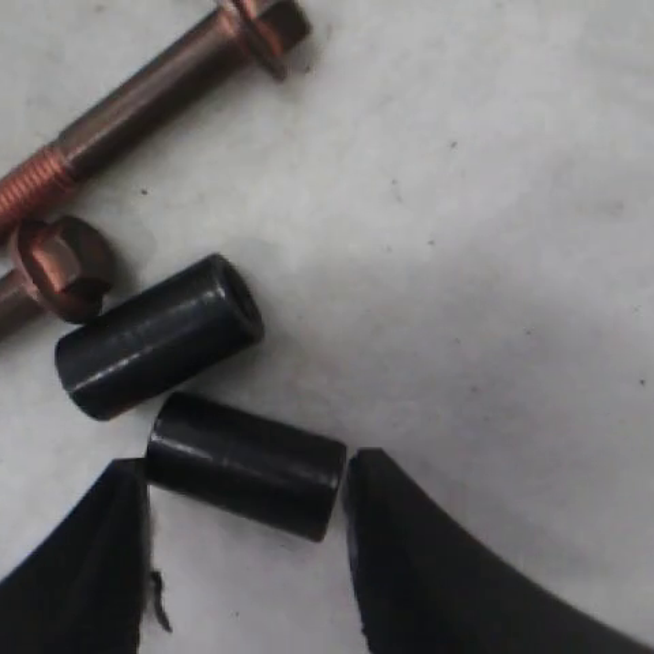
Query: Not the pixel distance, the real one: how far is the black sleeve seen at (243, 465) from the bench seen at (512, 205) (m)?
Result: 0.065m
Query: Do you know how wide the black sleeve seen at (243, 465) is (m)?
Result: 0.018m
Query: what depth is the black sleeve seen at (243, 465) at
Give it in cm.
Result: 11.8cm
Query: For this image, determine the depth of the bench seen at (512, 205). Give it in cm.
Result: 11.7cm
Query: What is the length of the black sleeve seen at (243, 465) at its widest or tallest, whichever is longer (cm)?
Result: 3.5cm
